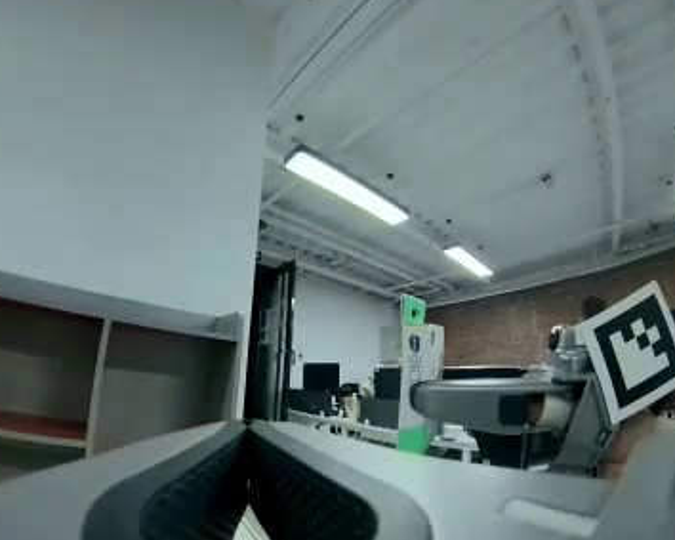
<question>What distance is the spot at (435, 245) from the camera at?
[1] 5.3 metres
[2] 3.5 metres
[3] 8.2 metres</question>
<answer>2</answer>
<question>What distance is the spot at (481, 336) from the camera at?
[1] 3.0 metres
[2] 4.7 metres</question>
<answer>2</answer>
<question>What distance is the spot at (126, 411) from the camera at?
[1] 0.8 metres
[2] 0.4 metres</question>
<answer>2</answer>
<question>What distance is the spot at (233, 239) from the camera at?
[1] 1.2 metres
[2] 0.7 metres</question>
<answer>2</answer>
<question>What distance is the spot at (473, 145) from the camera at?
[1] 2.3 metres
[2] 4.4 metres</question>
<answer>1</answer>
<question>What distance is the spot at (75, 283) from the camera at?
[1] 0.4 metres
[2] 0.8 metres</question>
<answer>1</answer>
<question>what is distance between the spot at (435, 245) and the spot at (233, 239)
[1] 3.1 metres
[2] 2.1 metres</question>
<answer>1</answer>
<question>dist the spot at (481, 336) to the spot at (473, 145)?
[1] 3.3 metres
[2] 5.8 metres</question>
<answer>1</answer>
